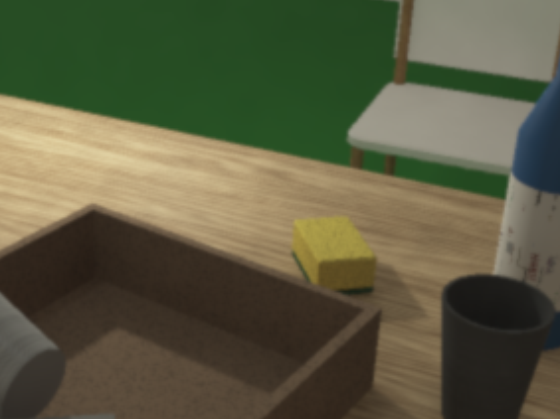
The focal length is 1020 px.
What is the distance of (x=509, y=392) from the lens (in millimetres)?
762

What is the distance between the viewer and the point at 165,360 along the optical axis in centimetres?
84.9

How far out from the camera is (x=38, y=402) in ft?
2.291

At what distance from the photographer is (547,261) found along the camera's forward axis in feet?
2.832

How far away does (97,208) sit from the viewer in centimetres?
93.3

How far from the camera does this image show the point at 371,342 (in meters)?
0.807

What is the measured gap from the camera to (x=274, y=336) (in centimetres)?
86.6

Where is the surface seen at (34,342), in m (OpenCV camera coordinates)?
(-0.163, 0.089, 0.678)

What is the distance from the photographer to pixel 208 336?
0.884 meters
